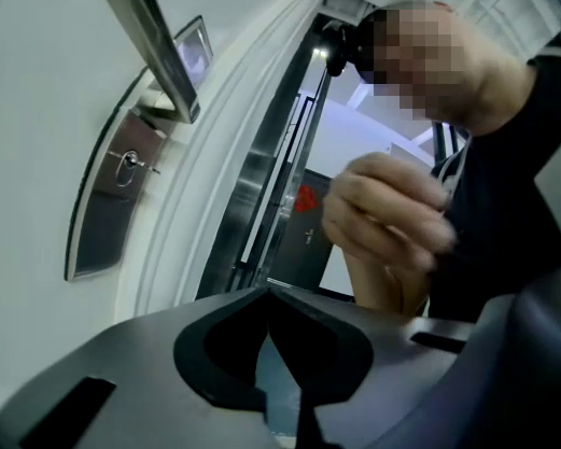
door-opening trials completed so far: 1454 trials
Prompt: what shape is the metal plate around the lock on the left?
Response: it's a long, narrow plate, taller than it is wide, with a slightly curved side.

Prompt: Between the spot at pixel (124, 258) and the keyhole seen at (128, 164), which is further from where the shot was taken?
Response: spot at pixel (124, 258)

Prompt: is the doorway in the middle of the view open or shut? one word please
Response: open

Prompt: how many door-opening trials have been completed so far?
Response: 1454 trials

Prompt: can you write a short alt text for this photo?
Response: a tilted wrist-camera view of a person in a dark top with a blurred face, standing by a doorway with a hand held out in front of them.

